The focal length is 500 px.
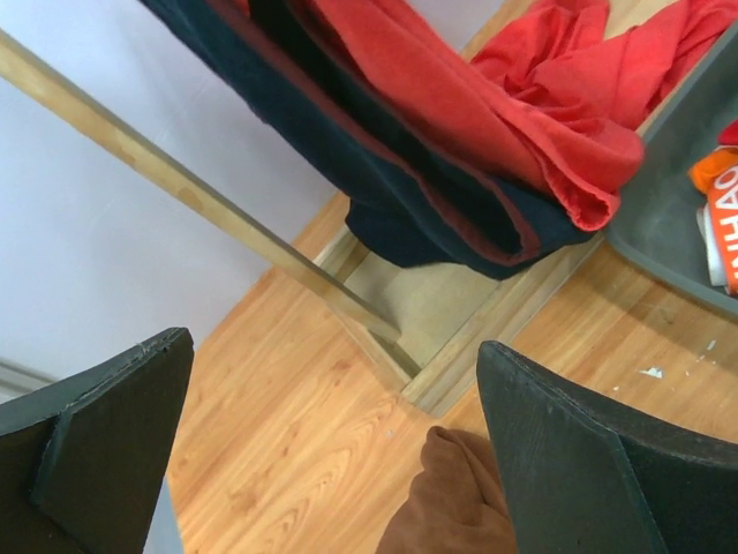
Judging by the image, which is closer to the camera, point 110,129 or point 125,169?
point 110,129

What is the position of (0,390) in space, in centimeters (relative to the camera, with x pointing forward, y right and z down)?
(59.0, -46.5, 14.3)

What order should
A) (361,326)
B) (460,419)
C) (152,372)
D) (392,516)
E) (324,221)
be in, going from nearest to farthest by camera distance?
(152,372) → (392,516) → (460,419) → (361,326) → (324,221)

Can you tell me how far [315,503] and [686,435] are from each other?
47.4cm

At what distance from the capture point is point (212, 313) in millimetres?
733

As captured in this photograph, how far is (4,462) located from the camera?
6.3 centimetres

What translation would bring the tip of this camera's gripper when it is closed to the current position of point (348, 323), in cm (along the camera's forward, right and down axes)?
(36.4, -1.1, 2.8)

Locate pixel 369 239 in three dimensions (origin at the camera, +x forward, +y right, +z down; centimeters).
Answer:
(56.8, 0.0, -4.2)

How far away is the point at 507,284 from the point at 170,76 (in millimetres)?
436

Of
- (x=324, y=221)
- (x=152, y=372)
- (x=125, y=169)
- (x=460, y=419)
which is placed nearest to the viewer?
(x=152, y=372)

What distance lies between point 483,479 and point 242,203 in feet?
1.532

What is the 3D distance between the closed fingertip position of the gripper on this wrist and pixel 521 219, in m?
0.179

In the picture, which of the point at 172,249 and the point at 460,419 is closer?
the point at 460,419

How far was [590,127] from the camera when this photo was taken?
1.514 ft

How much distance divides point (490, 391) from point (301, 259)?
312mm

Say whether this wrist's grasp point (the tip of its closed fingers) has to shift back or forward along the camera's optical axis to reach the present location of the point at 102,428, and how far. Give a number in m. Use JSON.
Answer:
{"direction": "back", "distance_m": 0.059}

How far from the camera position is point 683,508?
0.062 metres

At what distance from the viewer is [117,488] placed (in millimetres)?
97

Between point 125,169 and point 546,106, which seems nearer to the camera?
point 546,106

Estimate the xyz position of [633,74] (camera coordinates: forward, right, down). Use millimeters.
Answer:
(490, 251, -193)

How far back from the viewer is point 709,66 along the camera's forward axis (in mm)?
414

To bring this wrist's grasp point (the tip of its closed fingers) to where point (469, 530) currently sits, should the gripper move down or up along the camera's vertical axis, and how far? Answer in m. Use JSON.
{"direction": "down", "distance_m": 0.158}

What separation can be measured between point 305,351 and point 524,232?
1.259 ft

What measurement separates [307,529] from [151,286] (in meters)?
0.380

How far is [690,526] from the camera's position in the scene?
6.1cm

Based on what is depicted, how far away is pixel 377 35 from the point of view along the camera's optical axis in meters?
0.221

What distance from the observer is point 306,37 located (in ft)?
0.822
